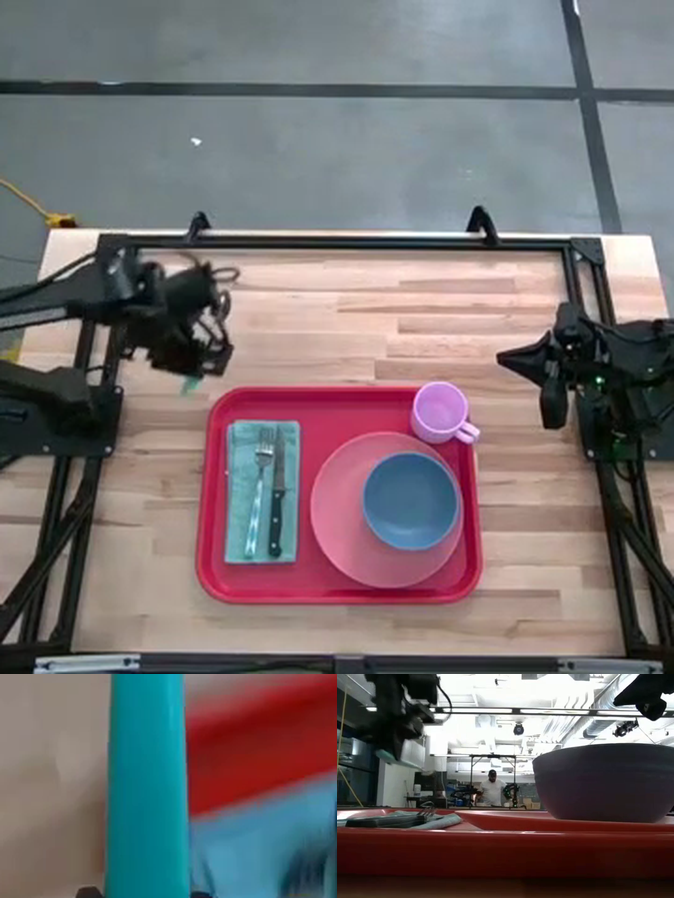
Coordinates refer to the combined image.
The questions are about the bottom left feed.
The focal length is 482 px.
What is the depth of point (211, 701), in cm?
22.0
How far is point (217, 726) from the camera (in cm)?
22.5
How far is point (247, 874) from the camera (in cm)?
24.4
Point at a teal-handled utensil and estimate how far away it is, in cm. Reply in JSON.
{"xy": [147, 742], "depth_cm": 9.7}
